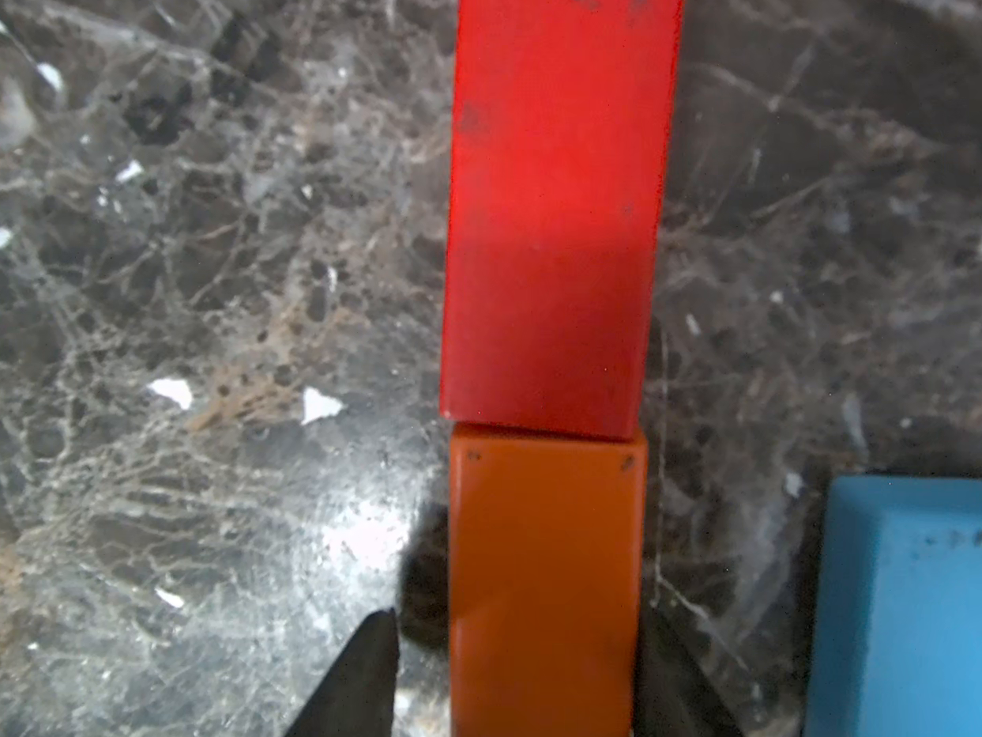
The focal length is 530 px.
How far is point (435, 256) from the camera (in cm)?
9.0
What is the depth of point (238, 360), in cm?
9.7
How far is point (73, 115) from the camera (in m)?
0.093
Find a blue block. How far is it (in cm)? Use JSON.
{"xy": [953, 565], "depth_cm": 7.4}
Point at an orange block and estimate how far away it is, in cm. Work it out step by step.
Position in the image: (548, 496)
Edge pixels: (450, 609), (638, 611)
Span in the image = √((638 - 450)² + (611 - 609)²) = 188 px
Actual span ≈ 2.8 cm
Distance from the camera = focal length · actual span / span in the image = 530 · 2.8 / 188 = 7.9 cm
